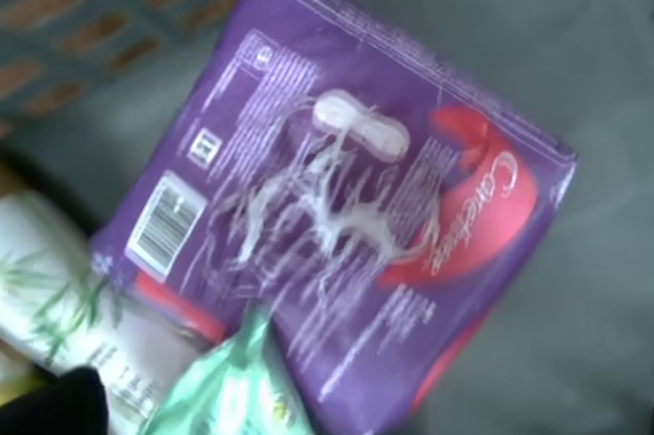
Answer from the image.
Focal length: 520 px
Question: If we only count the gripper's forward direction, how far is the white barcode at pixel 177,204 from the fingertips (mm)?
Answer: 87 mm

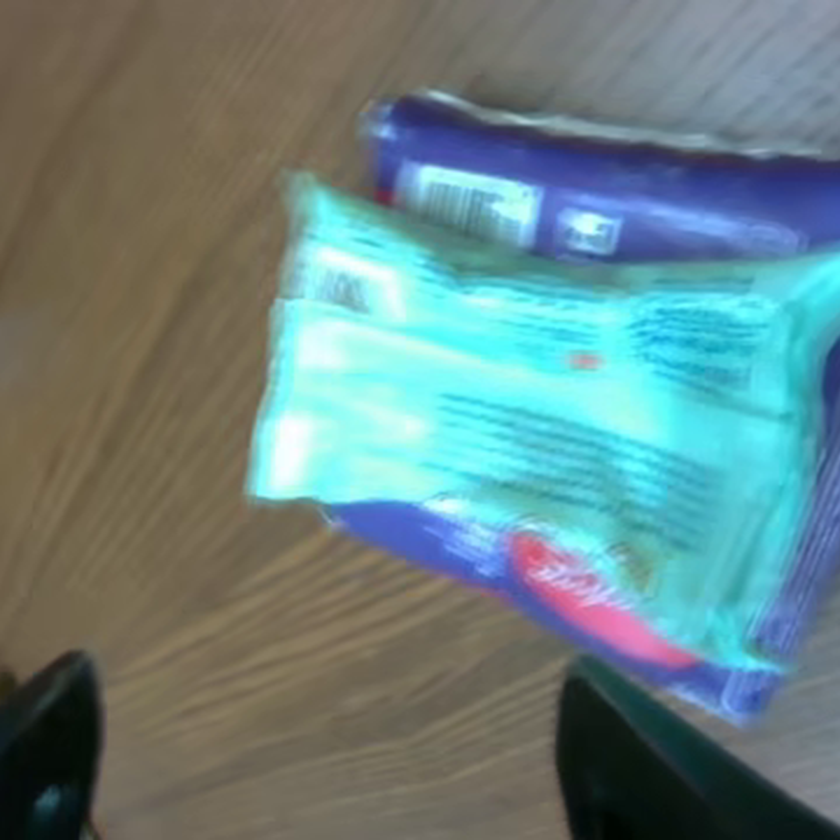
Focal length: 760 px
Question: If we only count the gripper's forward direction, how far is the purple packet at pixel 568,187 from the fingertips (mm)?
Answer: 120 mm

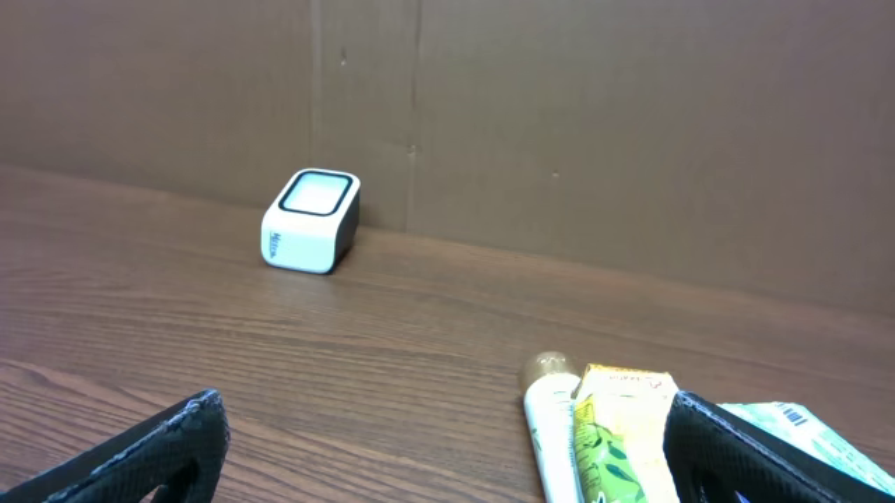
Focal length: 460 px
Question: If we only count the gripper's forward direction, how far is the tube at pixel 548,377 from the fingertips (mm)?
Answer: 189 mm

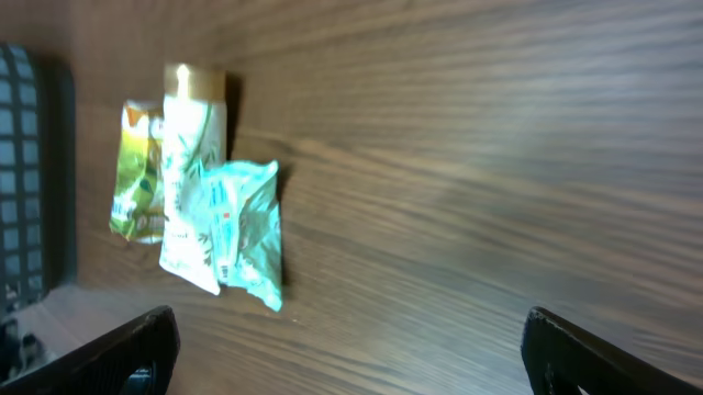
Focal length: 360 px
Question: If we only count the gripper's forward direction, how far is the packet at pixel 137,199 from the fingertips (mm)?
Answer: 225 mm

